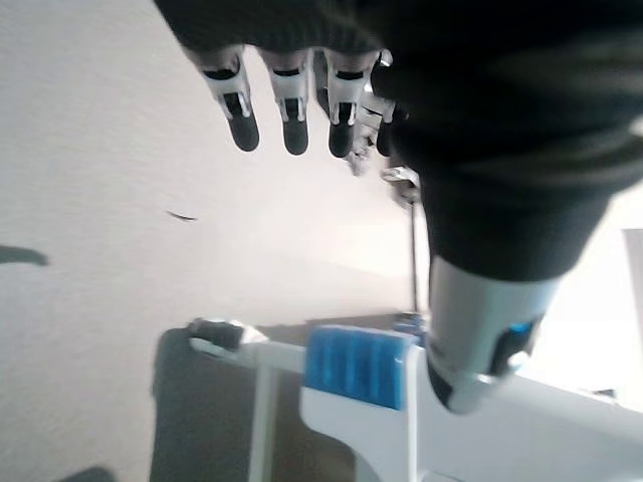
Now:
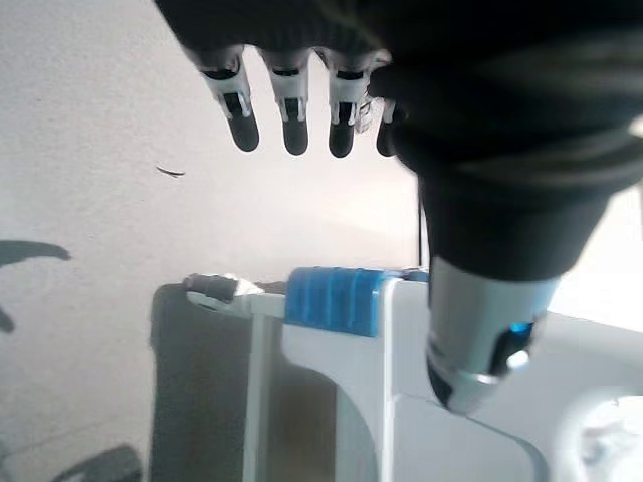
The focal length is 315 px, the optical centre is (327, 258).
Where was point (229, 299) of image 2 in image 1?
[235, 348]
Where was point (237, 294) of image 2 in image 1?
[243, 342]
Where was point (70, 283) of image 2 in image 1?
[80, 330]
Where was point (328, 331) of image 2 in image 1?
[349, 399]
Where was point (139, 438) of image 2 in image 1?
out of view
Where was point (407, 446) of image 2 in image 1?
out of view
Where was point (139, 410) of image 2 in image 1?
[135, 463]
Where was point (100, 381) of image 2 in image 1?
[100, 432]
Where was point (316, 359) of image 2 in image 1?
[337, 428]
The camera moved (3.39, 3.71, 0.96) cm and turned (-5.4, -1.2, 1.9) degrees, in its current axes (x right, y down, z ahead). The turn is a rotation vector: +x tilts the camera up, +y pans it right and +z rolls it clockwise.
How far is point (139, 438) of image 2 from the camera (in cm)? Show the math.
In image 1: out of view, so can't triangulate
Estimated depth ≈ 58.4 cm
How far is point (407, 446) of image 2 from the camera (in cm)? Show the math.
In image 1: out of view, so can't triangulate
Estimated depth ≈ 28.9 cm
